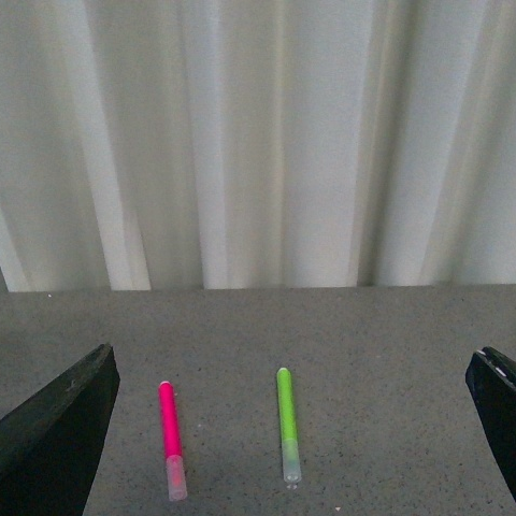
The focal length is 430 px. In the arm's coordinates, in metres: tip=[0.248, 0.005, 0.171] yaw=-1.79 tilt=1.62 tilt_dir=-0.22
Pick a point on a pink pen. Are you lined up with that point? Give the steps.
Pink pen: at (168, 405)
Spot straight below the gripper: below the picture
Offset right in the picture ~ -0.102 m
Offset up in the picture ~ 0.243 m
Picture right, in the arm's axes = (cos(yaw), sin(yaw)) = (cos(-1.79), sin(-1.79)) = (-0.217, -0.976)
Picture up, in the arm's axes = (-sin(yaw), cos(yaw)) = (0.976, -0.217)
Move = offset right * picture right + offset up * picture up = -0.102 * (-0.217, -0.976) + 0.243 * (0.976, -0.217) = (0.259, 0.047) m
New position = tip + move = (0.248, 0.005) + (0.259, 0.047) = (0.507, 0.052) m
Distance to move = sqrt(0.259**2 + 0.047**2) = 0.263 m
Lined up (within 0.02 m)? 0.263 >= 0.02, so no
